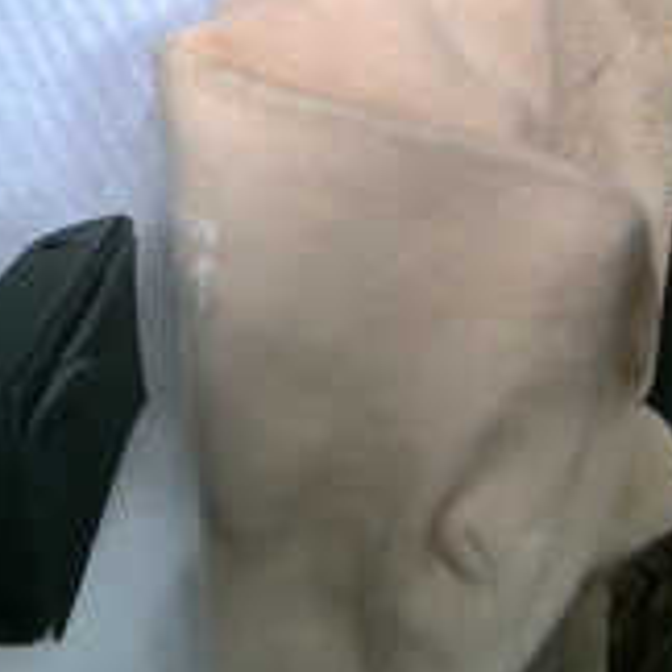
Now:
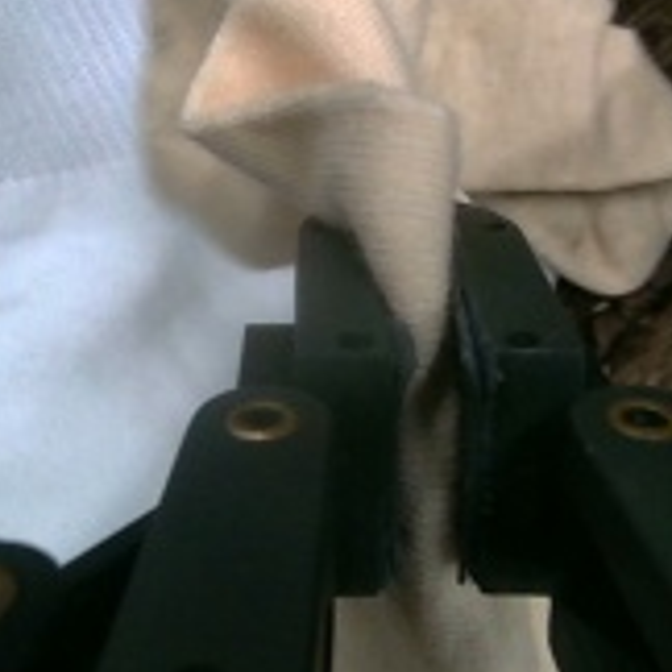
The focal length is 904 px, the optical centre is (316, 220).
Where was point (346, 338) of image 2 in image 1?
on the gripper
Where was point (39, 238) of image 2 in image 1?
hidden
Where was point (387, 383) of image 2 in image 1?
on the gripper
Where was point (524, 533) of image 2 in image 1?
on the gripper
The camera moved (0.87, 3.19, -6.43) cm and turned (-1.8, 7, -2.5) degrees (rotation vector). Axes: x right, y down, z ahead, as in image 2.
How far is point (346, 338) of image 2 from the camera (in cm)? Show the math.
In image 1: it moves with the camera, so can't triangulate
Estimated depth ≈ 8.1 cm
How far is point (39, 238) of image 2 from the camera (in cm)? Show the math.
In image 1: hidden, so can't triangulate
Estimated depth ≈ 18.0 cm
